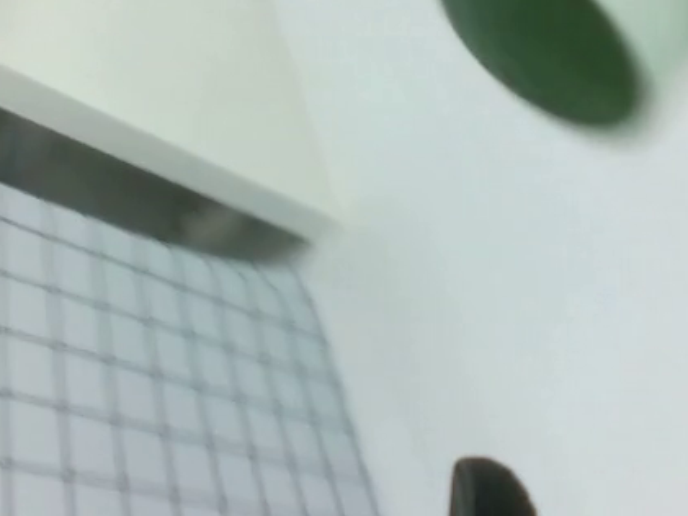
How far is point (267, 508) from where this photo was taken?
626 mm

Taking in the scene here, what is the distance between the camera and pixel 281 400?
2.324ft

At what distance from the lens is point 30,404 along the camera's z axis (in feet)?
1.763

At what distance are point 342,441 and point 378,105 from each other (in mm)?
281

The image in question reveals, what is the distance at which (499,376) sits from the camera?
65.4 centimetres

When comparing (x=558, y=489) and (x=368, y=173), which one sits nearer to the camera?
(x=558, y=489)

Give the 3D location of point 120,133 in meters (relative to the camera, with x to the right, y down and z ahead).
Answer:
(-0.157, -0.088, 0.685)

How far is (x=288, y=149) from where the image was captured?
2.727ft

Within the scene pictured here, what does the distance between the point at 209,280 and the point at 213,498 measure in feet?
0.636

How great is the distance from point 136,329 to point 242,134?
0.713 ft

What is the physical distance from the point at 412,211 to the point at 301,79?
8.53 inches

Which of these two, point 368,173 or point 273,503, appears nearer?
point 273,503

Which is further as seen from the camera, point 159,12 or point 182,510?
point 159,12

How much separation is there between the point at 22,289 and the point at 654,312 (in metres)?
0.377

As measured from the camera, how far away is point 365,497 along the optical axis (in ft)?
2.317

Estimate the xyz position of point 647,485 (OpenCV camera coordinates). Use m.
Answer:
(0.167, 0.126, 0.565)

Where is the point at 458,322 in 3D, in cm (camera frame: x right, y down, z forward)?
(7.9, 4.5, 69.2)

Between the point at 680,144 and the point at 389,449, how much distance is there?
0.277 metres

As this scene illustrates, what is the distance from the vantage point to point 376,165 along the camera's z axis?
0.800 metres

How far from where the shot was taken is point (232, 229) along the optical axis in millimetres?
804

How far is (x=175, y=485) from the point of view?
1.900ft
